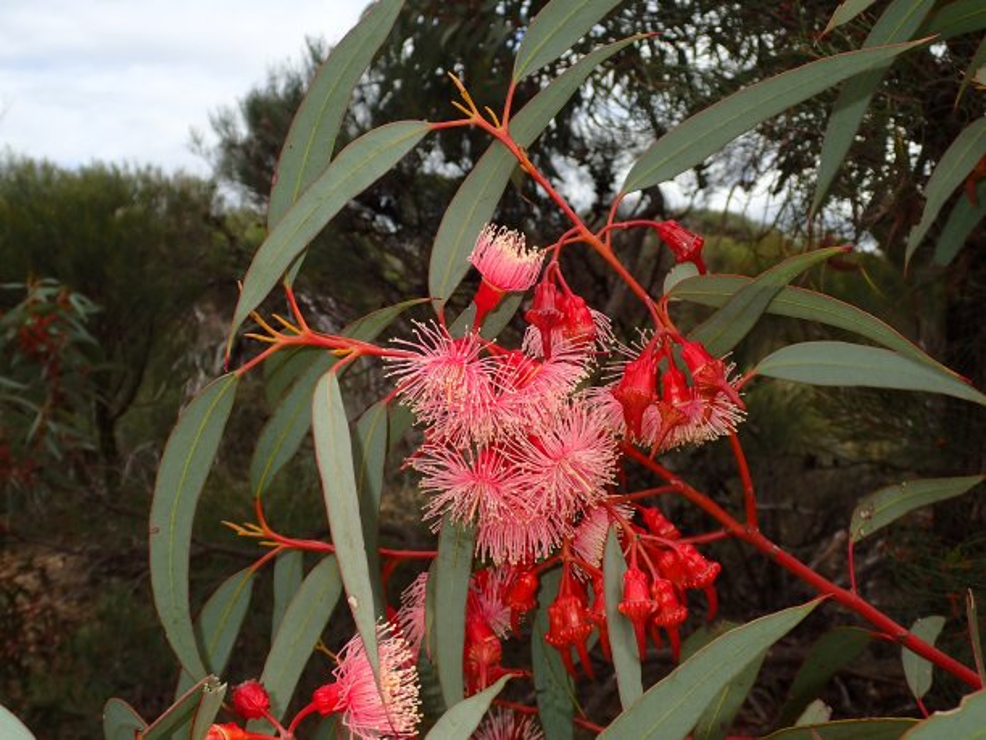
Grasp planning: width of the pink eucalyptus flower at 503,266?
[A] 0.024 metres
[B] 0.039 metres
[A]
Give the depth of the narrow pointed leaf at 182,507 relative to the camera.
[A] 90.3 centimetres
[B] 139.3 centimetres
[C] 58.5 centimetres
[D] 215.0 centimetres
[C]
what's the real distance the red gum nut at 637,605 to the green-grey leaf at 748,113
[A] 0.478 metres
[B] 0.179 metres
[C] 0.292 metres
[B]
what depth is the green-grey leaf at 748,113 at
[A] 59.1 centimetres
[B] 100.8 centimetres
[A]
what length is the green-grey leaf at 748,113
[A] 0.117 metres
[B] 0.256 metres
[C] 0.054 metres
[A]
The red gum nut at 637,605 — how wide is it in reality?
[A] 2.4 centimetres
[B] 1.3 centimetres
[B]
